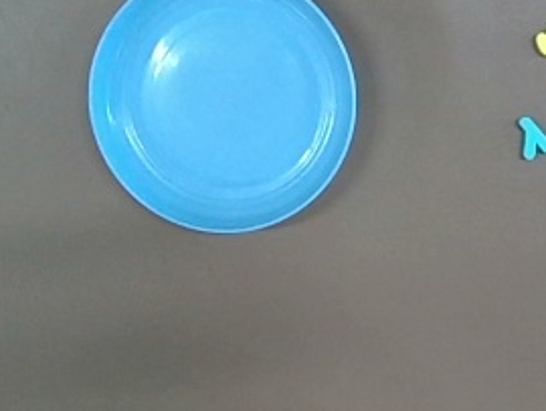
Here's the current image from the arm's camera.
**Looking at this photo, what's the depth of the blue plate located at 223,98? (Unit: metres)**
0.604 m

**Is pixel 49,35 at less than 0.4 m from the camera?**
no

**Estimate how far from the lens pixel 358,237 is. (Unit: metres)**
0.615 m

